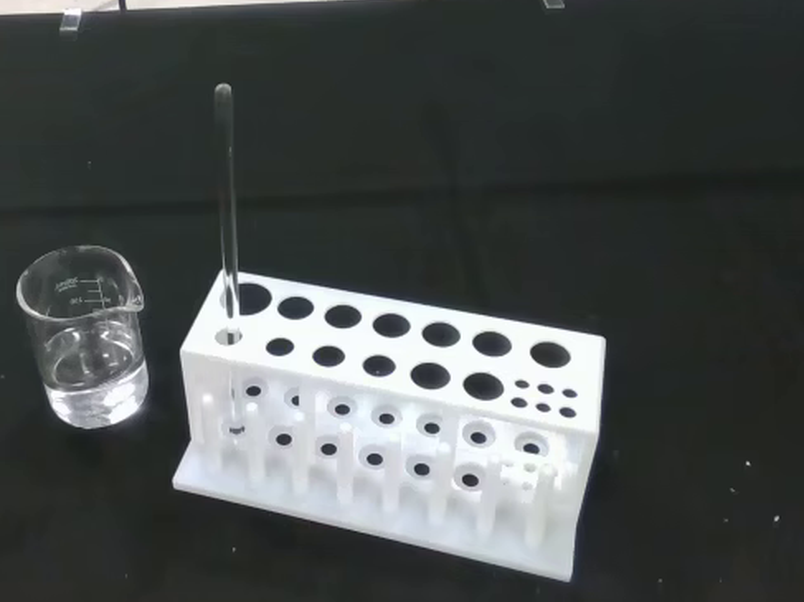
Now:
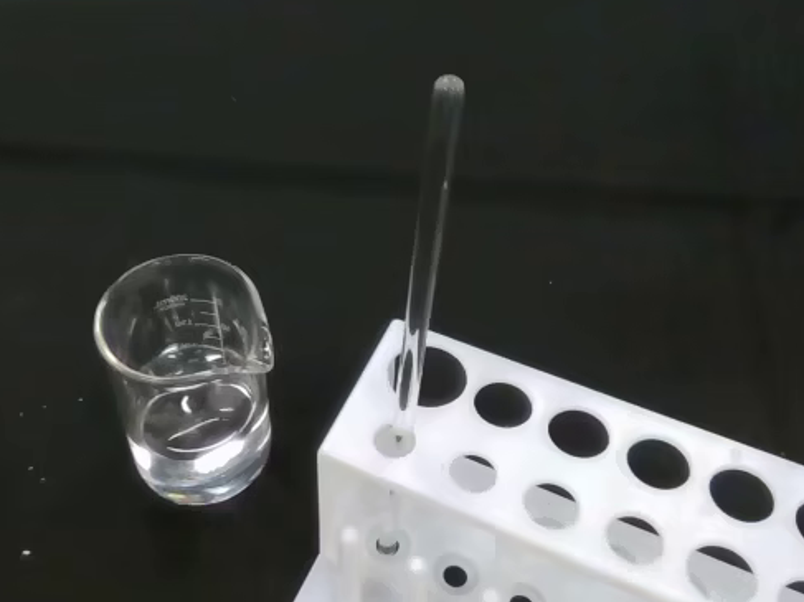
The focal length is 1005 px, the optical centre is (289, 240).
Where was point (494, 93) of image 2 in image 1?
[283, 138]
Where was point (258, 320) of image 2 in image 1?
[131, 282]
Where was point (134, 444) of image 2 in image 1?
[50, 389]
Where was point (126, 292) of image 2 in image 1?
[35, 276]
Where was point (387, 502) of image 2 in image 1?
[229, 380]
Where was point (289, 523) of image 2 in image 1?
[167, 428]
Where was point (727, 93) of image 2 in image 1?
[444, 122]
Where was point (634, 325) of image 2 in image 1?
[391, 276]
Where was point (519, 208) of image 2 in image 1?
[308, 212]
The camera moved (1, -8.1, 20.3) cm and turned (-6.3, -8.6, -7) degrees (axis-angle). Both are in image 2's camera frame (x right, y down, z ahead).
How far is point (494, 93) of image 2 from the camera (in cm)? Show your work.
Same point in image 1: (283, 138)
Lens distortion: small
Corrected for the turn = (283, 138) rotated by (6.3, 8.6, 7) degrees = (456, 32)
Shift in y = 32 - 93 = -61 px
Pixels from centre = 32 - 240 = -208 px
Depth = (focal length · move down - pixels from centre · move ahead) / shift = (1005 · (-8.1) - (-208) · 20.3) / (-61) = (-8140.5 - (-4222.4)) / (-61) = -3918.1 / (-61) = 64.2 cm
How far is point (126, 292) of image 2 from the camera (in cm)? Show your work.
Same point in image 1: (35, 276)
Lens distortion: small
Corrected for the turn = (35, 276) rotated by (6.3, 8.6, 7) degrees = (194, 144)
Shift in y = 144 - 292 = -148 px
Pixels from centre = 144 - 240 = -96 px
Depth = (focal length · move down - pixels from centre · move ahead) / shift = (1005 · (-8.1) - (-96) · 20.3) / (-148) = (-8140.5 - (-1948.8)) / (-148) = -6191.7 / (-148) = 41.8 cm
